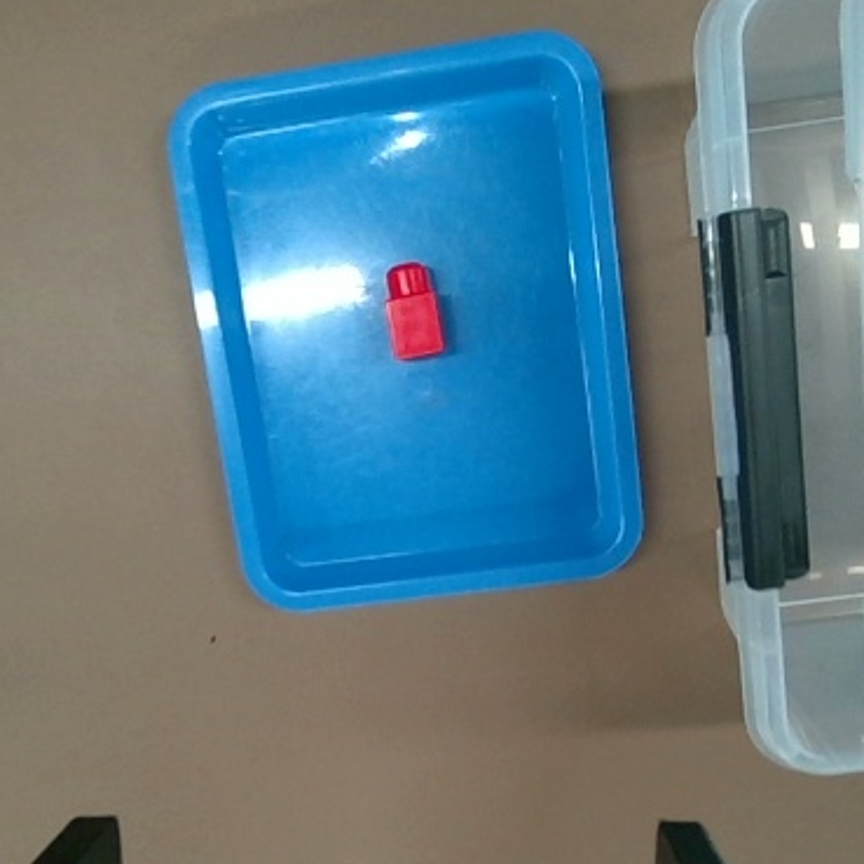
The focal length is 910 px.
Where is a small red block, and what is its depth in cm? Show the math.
Pixel: (415, 312)
Endpoints: (406, 263), (422, 360)
Size in the image = sqrt((422 - 406)^2 + (360 - 263)^2) = 98 px
Physical size: about 6.1 cm
Depth = focal length * physical size / size in the image = 910 * 6.1 / 98 = 56.6 cm
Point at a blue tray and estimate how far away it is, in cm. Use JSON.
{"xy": [298, 476], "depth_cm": 61.7}
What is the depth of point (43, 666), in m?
0.652
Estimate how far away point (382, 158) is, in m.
0.572
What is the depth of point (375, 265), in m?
0.587
